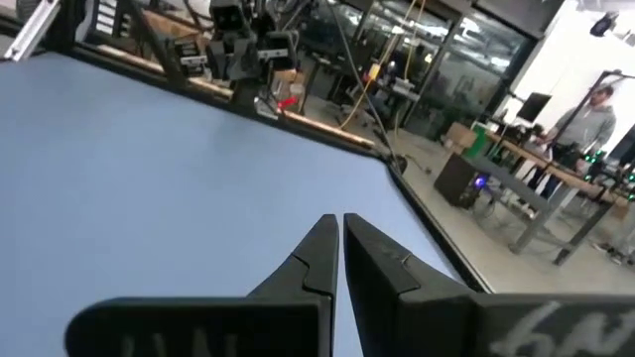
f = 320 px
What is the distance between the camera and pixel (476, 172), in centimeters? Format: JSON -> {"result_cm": 310}
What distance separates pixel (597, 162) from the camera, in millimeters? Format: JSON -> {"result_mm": 2709}
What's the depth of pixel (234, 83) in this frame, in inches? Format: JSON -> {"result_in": 28}
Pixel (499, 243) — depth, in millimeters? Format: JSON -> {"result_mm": 2843}
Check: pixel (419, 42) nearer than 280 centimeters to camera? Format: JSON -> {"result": false}
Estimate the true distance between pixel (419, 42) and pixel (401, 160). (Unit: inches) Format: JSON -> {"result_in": 162}
